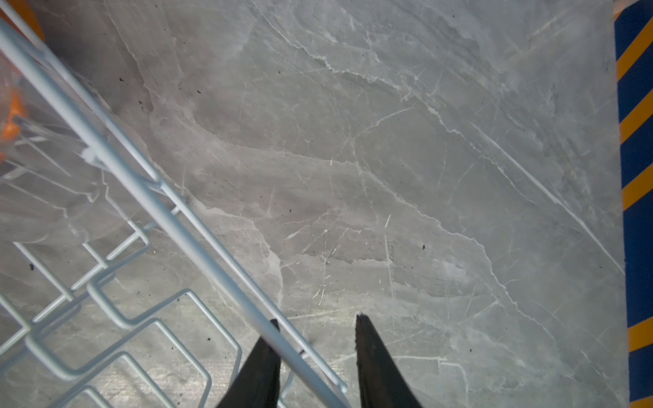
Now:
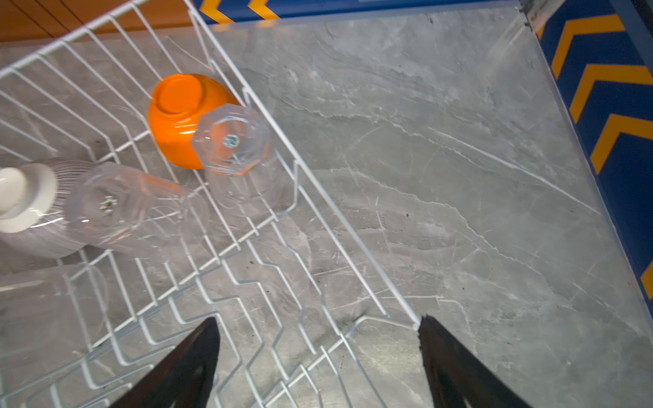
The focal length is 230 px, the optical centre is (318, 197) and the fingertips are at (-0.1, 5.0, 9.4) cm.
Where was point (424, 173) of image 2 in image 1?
[455, 191]
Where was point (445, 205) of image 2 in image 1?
[471, 240]
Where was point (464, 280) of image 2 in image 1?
[474, 340]
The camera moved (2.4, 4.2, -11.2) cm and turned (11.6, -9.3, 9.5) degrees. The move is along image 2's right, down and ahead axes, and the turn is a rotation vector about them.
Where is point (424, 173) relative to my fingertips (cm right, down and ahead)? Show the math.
Same point in image 1: (455, 191)
Lens distortion: small
With the camera's turn undone = (455, 191) rotated by (-11.6, 9.3, -9.5) degrees = (513, 211)
Parallax in x = 513 - 424 = 89 px
Pixels from centre = 513 - 318 = 195 px
Depth = (focal length * move right - pixels from centre * move ahead) / parallax = (230 * 2.4 - 195 * (-11.2)) / 89 = (552 - (-2184)) / 89 = 2736 / 89 = 30.7 cm
Right of the camera ≈ 14.2 cm
Down from the camera ≈ -3.0 cm
Offset = (right, down, depth) - fingertips = (14.2, -3.0, 30.7) - (-0.1, 5.0, 9.4) = (14.3, -8.0, 21.3) cm
Between the fingers? no
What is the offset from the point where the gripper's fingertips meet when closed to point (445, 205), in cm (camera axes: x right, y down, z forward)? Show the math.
Same point in image 1: (471, 240)
Lens distortion: small
With the camera's turn undone = (471, 240) rotated by (-11.6, 9.3, -9.5) degrees = (553, 265)
Parallax in x = 553 - 445 = 108 px
Pixels from centre = 553 - 318 = 235 px
Depth = (focal length * move right - pixels from centre * move ahead) / parallax = (230 * 2.4 - 235 * (-11.2)) / 108 = (552 - (-2632)) / 108 = 3184 / 108 = 29.5 cm
Right of the camera = (x - centre x) * depth / focal length = (445 - 318) * 29.5 / 230 = 16.3 cm
Down from the camera = (y - centre y) * depth / focal length = (205 - 197) * 29.5 / 230 = 1.0 cm
Offset = (right, down, depth) - fingertips = (16.3, 1.0, 29.5) - (-0.1, 5.0, 9.4) = (16.4, -4.0, 20.1) cm
Between the fingers? no
